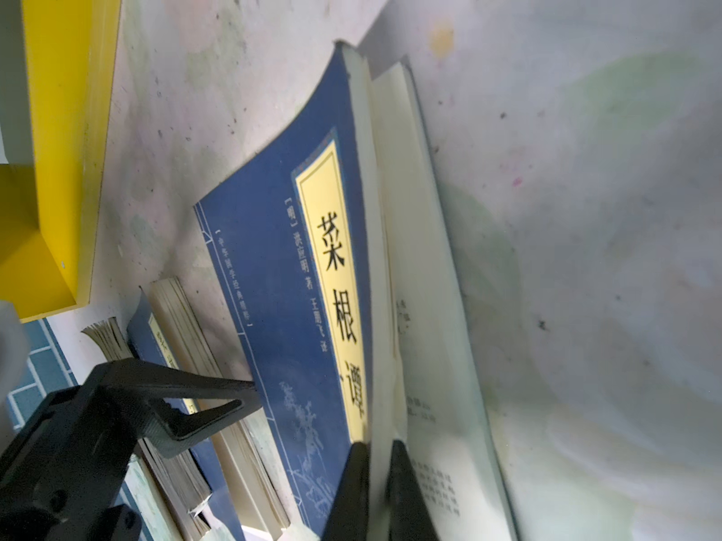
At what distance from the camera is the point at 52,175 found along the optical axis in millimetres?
309

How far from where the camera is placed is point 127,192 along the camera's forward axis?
0.237m

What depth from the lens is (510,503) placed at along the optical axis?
0.335 ft

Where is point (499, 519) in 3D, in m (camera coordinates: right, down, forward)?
(0.049, 0.082, 0.102)

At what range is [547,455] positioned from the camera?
9.0 centimetres

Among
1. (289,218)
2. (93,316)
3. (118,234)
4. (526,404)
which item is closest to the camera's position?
(526,404)

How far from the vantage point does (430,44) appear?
0.084 m

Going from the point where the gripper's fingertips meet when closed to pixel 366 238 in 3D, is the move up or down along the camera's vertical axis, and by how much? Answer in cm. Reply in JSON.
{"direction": "up", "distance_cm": 6.3}

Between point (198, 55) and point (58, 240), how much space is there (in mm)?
358

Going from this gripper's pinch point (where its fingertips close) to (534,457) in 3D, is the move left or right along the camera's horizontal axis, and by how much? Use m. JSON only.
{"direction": "right", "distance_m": 0.052}

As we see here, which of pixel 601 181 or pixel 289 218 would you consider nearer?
pixel 601 181

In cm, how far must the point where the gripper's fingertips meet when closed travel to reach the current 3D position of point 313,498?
9.0

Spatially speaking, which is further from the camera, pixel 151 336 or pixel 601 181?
pixel 151 336

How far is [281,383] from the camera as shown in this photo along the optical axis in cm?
14.9

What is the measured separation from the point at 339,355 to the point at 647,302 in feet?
0.290

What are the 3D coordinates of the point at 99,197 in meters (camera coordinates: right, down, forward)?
(-0.223, -0.058, 0.275)

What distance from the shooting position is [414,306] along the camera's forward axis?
0.102 m

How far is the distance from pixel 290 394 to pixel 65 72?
254mm

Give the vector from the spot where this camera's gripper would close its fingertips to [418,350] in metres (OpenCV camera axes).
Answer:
(0.017, -0.028, 0.013)

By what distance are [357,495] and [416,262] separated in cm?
6.2

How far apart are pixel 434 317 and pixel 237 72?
12.3 centimetres

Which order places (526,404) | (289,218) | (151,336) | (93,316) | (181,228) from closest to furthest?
(526,404), (289,218), (181,228), (151,336), (93,316)

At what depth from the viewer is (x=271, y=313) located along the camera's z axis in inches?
5.57

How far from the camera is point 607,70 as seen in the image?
64mm

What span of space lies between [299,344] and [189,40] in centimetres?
13.9

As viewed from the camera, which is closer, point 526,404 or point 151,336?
point 526,404

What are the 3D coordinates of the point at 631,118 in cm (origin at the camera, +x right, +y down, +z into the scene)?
(5.7, -3.0, 6.3)
